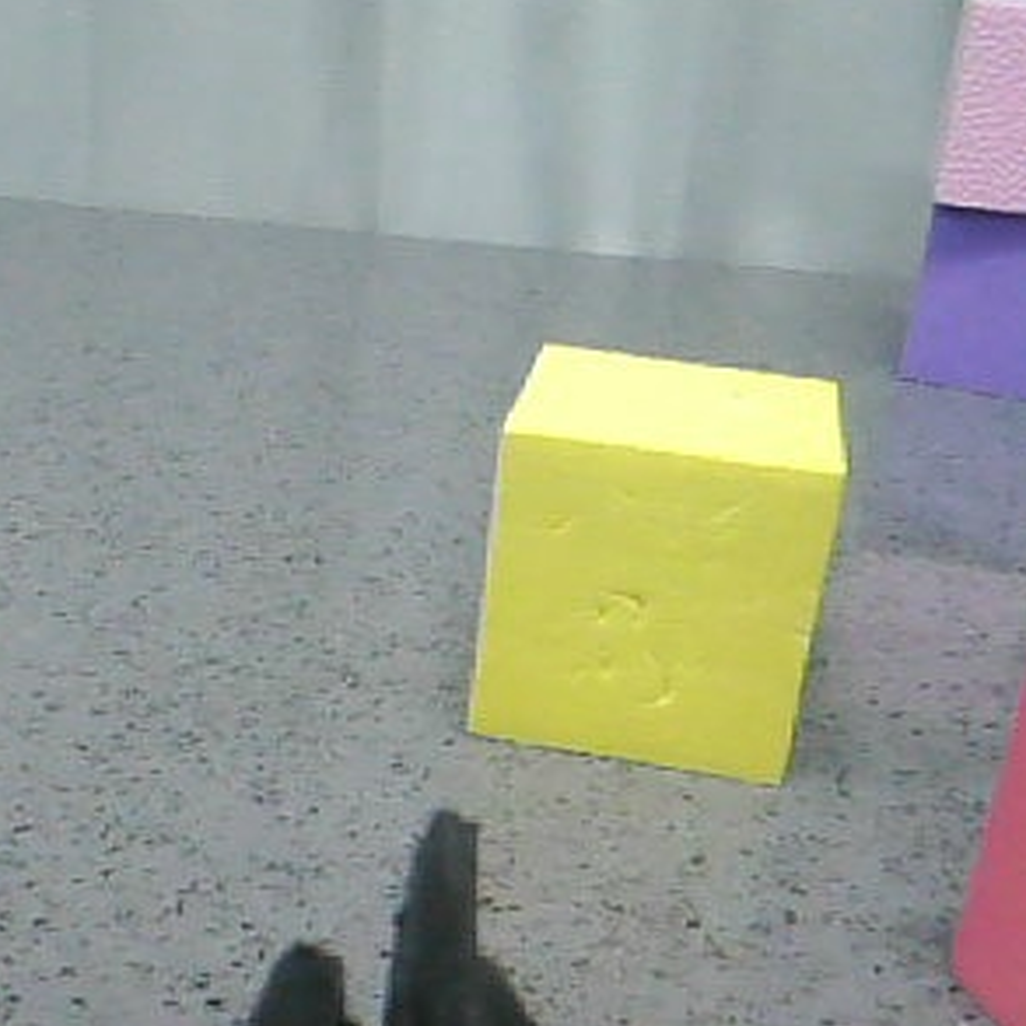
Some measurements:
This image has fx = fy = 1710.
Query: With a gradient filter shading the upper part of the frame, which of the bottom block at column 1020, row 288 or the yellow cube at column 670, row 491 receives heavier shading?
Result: The bottom block.
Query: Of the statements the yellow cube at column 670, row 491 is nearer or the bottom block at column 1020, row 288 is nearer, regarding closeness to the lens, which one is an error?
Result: The bottom block is nearer.
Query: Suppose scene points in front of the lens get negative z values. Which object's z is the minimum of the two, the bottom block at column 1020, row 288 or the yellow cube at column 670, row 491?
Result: The bottom block.
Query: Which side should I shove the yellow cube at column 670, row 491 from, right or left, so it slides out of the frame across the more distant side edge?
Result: Right.
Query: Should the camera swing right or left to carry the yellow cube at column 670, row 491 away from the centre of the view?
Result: Left.
